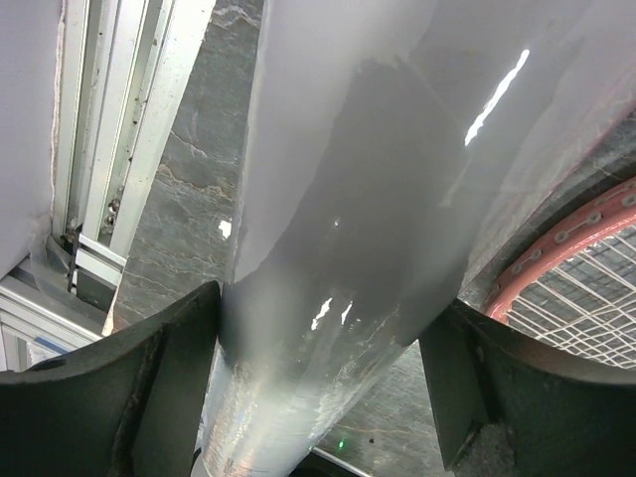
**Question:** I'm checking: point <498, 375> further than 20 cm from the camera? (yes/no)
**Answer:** no

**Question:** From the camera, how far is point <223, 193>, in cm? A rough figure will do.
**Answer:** Close to 16 cm.

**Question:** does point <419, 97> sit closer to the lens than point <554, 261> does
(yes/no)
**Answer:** yes

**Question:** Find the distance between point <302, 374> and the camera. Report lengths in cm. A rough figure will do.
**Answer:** Depth: 12 cm.

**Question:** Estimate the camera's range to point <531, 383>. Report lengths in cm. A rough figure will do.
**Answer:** Roughly 7 cm from the viewpoint.

